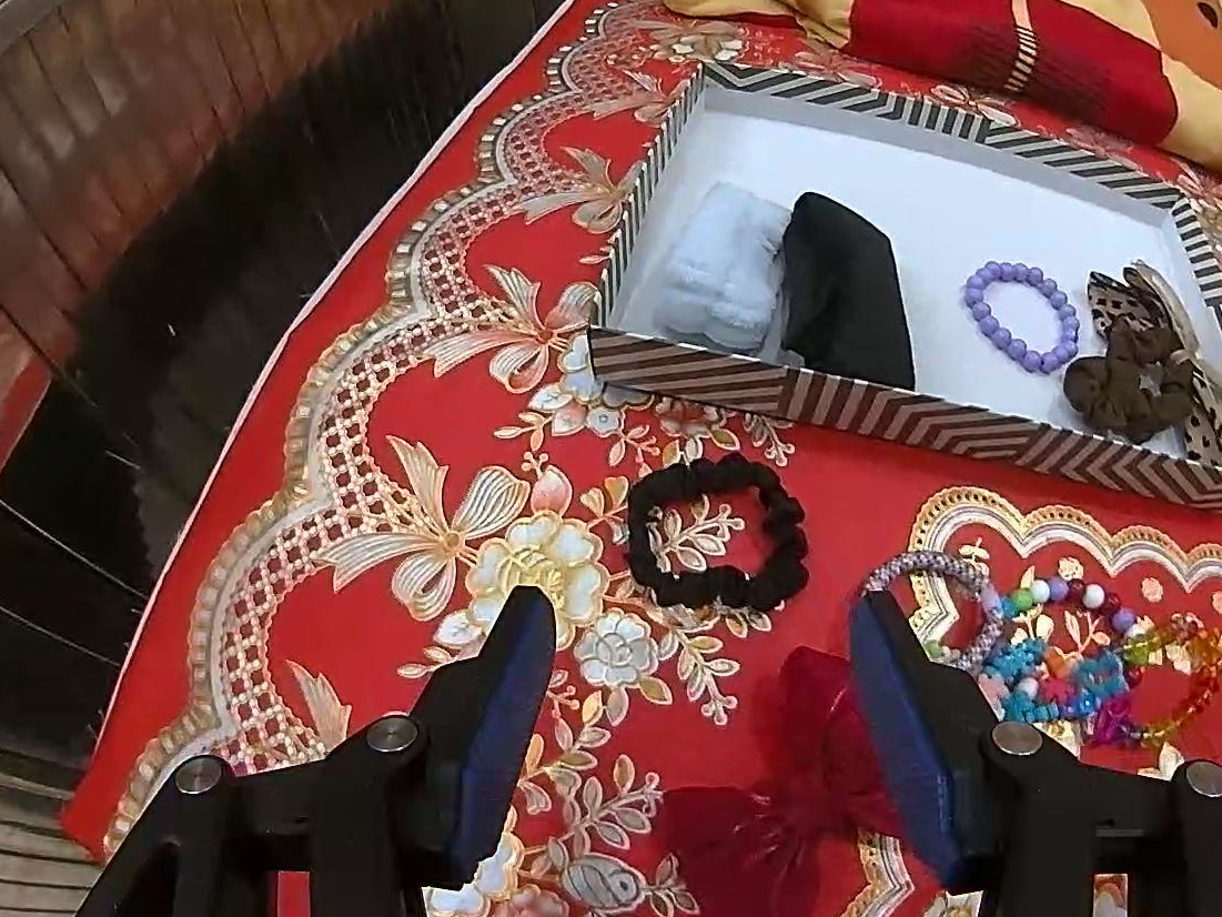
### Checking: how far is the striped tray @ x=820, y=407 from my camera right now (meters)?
It's 0.264 m away.

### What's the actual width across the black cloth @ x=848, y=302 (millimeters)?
Somewhere near 50 mm.

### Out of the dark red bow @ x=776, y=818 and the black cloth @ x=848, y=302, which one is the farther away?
Farther: the black cloth

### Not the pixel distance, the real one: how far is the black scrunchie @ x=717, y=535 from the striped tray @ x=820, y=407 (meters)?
That's roughly 0.064 m.

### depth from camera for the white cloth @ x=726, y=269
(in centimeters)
Roughly 26.9 cm from the viewpoint.

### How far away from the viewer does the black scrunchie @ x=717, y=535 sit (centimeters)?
Its depth is about 25.3 cm.

